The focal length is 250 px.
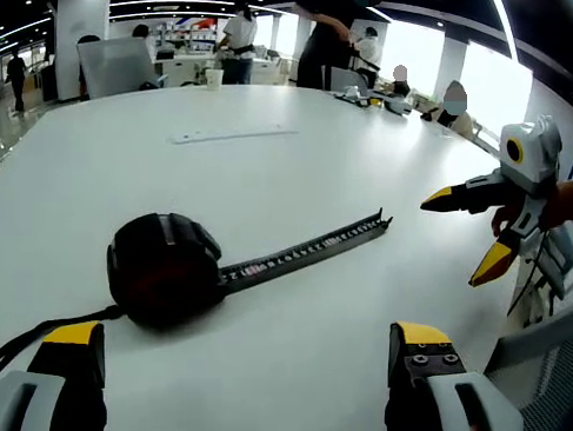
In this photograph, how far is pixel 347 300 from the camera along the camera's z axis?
0.235 m

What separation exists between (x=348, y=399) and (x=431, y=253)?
244 mm

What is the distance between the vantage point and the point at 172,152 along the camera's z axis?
1.324 ft

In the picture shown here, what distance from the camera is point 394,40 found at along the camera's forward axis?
469.9 cm

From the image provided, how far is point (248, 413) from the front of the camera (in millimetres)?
138

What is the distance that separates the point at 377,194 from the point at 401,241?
11.7 cm

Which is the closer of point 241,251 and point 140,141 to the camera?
point 241,251

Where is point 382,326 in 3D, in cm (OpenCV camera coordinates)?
(9.9, 10.9, 21.6)

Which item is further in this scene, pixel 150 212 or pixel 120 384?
pixel 150 212

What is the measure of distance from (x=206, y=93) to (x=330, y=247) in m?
0.802

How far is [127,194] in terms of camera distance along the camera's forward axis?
28.9 centimetres

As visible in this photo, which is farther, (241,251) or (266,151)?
(266,151)

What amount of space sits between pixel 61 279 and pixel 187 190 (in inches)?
8.16

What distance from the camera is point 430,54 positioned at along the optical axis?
4.133 meters

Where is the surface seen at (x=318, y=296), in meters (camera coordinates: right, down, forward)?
(0.032, 0.079, 0.233)

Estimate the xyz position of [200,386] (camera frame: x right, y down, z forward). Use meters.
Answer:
(-0.059, 0.128, 0.143)

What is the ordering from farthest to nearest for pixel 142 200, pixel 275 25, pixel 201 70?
1. pixel 275 25
2. pixel 201 70
3. pixel 142 200

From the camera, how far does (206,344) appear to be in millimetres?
171

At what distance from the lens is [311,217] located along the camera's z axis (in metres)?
0.329

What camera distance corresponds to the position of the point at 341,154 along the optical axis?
1.743ft

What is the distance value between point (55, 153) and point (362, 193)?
2.039 ft

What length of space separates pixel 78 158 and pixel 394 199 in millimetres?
600

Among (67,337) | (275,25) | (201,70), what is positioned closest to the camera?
(67,337)
